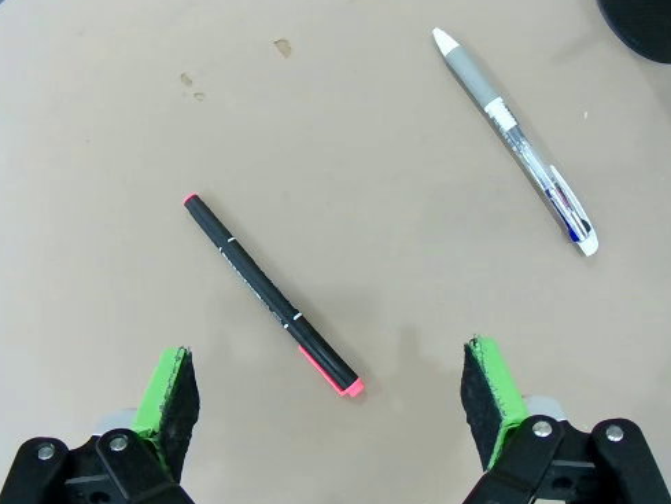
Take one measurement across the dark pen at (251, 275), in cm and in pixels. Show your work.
Physical size ≈ 13.3 cm
Edges: (184, 199), (357, 394)
Size in the image = √((357 − 184)² + (394 − 199)²) = 261 px
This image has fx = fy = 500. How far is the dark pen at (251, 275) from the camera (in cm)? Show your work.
Depth = focal length × physical size / size in the image = 500 × 13.3 / 261 = 25.5 cm
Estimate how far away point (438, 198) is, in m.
0.244
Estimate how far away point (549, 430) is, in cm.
9.3
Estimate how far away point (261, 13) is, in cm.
27.0
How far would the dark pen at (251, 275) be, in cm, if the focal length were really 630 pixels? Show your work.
Depth = focal length × physical size / size in the image = 630 × 13.3 / 261 = 32.1 cm
